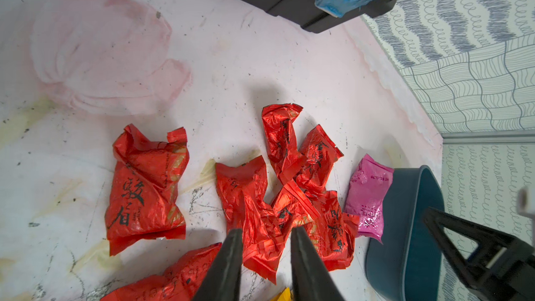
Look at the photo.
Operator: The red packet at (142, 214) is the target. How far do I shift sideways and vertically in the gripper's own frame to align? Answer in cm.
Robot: left: 8.9 cm, down: 3.5 cm
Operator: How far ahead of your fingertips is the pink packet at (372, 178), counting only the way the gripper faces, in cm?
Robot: ~20.2 cm
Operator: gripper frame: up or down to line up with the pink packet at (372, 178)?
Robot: down
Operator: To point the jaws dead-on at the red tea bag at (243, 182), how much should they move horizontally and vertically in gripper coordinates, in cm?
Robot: left: 2.3 cm, down: 5.1 cm
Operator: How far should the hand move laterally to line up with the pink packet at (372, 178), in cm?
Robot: right: 17.4 cm
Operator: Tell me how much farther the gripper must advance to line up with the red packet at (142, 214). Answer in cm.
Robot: ~4.2 cm
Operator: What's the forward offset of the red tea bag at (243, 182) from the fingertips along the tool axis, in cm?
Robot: ~9.1 cm
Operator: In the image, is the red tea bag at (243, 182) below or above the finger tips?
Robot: above
